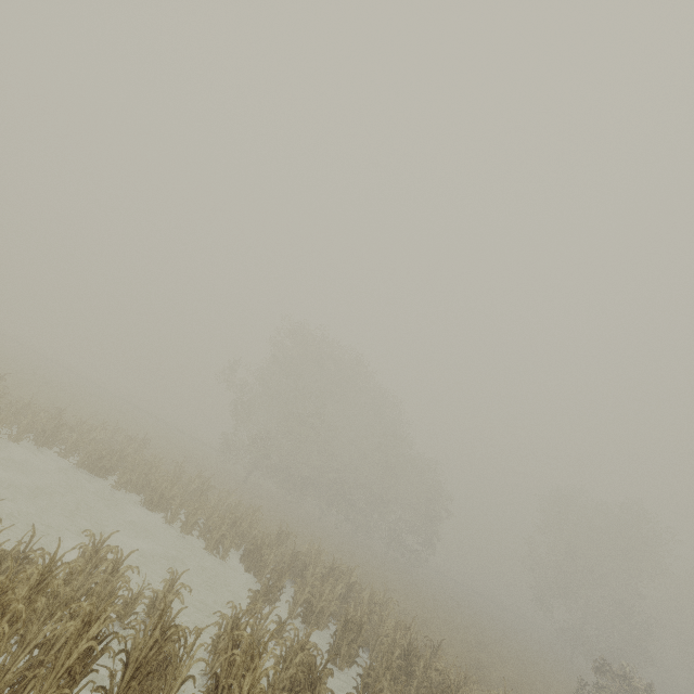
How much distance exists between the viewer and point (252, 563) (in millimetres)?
14711

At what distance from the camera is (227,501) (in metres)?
19.9

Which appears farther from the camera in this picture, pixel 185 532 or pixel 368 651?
pixel 185 532

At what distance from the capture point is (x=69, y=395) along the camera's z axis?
1152 inches

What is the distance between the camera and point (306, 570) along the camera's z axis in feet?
50.4

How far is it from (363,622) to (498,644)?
2235 cm

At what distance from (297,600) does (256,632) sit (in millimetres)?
4051

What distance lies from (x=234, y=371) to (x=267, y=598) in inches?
1002

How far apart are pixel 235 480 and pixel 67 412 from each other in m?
14.5

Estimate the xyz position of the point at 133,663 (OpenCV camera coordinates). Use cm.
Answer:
(-335, 496, 545)

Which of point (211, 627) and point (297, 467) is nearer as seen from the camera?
point (211, 627)

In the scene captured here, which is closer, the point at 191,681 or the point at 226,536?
the point at 191,681

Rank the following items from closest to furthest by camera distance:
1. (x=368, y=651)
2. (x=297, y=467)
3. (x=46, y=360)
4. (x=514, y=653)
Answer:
(x=368, y=651), (x=514, y=653), (x=297, y=467), (x=46, y=360)

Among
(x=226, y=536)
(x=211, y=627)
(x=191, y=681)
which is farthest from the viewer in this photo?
(x=226, y=536)
